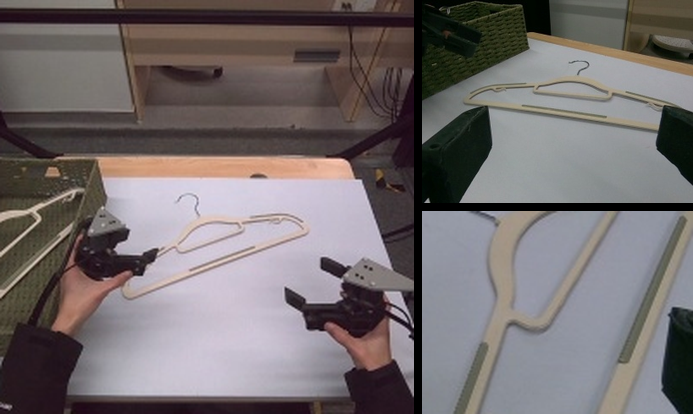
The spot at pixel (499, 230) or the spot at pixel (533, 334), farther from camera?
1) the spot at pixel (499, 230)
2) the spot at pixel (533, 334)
1) the spot at pixel (499, 230)

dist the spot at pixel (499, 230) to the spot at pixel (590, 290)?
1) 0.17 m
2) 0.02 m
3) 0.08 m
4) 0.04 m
3) 0.08 m

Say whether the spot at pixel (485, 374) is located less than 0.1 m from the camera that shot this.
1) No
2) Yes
1) No

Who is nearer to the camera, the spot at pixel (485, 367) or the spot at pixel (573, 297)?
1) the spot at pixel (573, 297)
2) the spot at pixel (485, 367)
2) the spot at pixel (485, 367)

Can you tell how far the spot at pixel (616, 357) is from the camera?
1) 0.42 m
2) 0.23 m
2) 0.23 m

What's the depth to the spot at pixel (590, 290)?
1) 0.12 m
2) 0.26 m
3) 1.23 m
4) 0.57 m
2) 0.26 m

